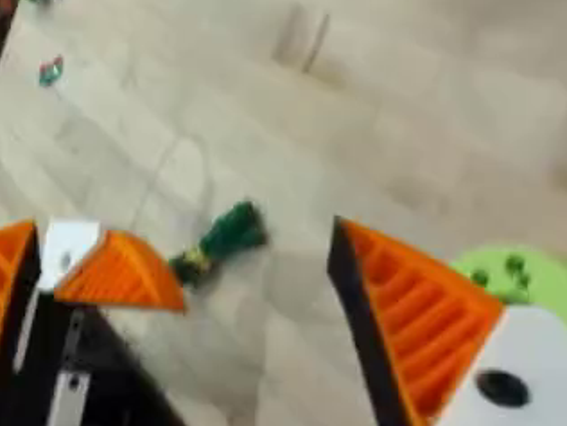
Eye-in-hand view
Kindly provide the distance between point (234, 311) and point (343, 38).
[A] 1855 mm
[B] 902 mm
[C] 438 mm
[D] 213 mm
[D]
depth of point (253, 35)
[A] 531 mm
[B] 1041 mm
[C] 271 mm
[A]
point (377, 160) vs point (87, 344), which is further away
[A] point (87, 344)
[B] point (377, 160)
[A]
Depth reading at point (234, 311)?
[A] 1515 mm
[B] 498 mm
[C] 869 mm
[B]
